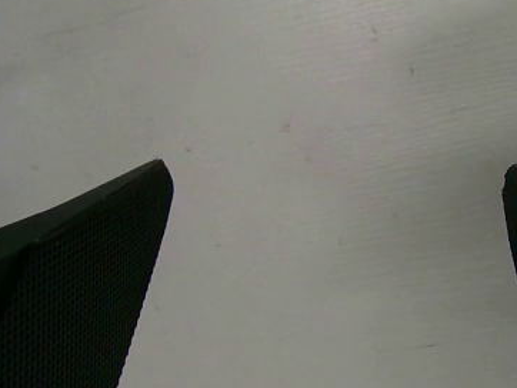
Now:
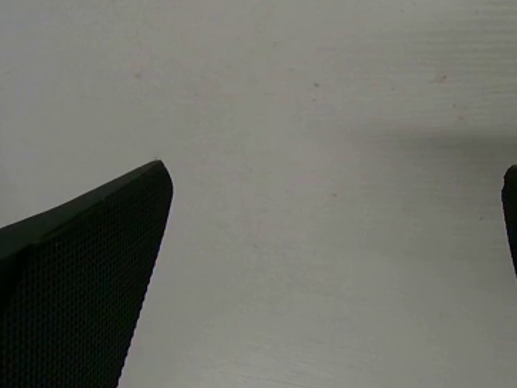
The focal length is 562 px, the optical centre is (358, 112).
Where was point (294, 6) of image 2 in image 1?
[160, 86]
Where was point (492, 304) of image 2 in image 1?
[366, 320]
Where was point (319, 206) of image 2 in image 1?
[206, 258]
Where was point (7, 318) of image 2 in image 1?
on the gripper
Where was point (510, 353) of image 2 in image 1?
[391, 363]
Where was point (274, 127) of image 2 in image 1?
hidden
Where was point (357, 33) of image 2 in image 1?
[213, 100]
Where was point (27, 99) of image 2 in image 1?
out of view
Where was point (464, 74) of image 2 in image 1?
[303, 121]
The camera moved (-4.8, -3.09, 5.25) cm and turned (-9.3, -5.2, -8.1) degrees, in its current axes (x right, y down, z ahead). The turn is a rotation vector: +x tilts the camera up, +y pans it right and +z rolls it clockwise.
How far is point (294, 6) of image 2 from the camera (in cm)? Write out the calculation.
Same point in image 1: (160, 86)
Lens distortion: small
Corrected for the turn = (160, 86) rotated by (9.3, 5.2, 8.1) degrees = (224, -29)
Shift in x = 224 - 294 = -70 px
Pixels from centre = 224 - 358 = -134 px
Depth = (focal length * move right - pixels from centre * move ahead) / shift = (562 * (-4.8) - (-134) * 5.25) / (-70) = (-2697.6 - (-703.5)) / (-70) = -1994.1 / (-70) = 28.5 cm
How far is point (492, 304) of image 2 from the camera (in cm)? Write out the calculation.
Same point in image 1: (366, 320)
Lens distortion: small
Corrected for the turn = (366, 320) rotated by (9.3, 5.2, 8.1) degrees = (394, 225)
Shift in x = 394 - 492 = -98 px
Pixels from centre = 394 - 358 = 36 px
Depth = (focal length * move right - pixels from centre * move ahead) / shift = (562 * (-4.8) - 36 * 5.25) / (-98) = (-2697.6 - 189) / (-98) = -2886.6 / (-98) = 29.5 cm
